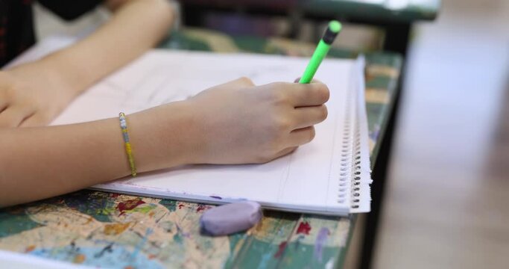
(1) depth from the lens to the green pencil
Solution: About 58.9 cm.
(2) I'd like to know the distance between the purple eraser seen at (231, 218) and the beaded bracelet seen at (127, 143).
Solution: About 10.6 cm.
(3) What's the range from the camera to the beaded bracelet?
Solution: About 59.9 cm.
